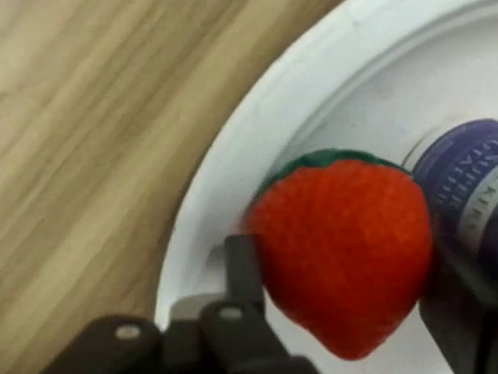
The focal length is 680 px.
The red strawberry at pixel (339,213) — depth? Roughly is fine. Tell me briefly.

Depth: 15 cm.

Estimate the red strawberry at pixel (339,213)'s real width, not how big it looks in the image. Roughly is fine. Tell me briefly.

roughly 4 cm

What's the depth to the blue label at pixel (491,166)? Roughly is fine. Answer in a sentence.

I'd say 17 cm.

